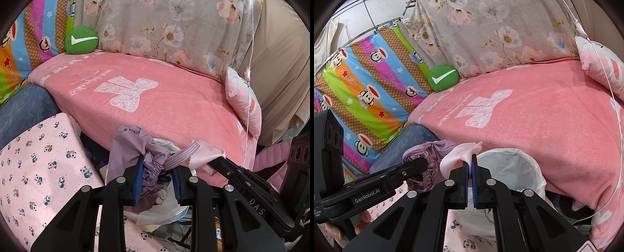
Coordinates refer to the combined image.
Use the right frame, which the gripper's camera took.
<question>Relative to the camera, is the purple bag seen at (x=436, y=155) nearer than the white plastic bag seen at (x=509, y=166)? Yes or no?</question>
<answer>yes</answer>
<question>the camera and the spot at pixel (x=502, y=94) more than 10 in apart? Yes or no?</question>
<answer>yes</answer>
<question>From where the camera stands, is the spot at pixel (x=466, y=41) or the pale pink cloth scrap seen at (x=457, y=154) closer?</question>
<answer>the pale pink cloth scrap seen at (x=457, y=154)</answer>
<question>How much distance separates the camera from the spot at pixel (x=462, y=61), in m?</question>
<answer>1.009 m</answer>
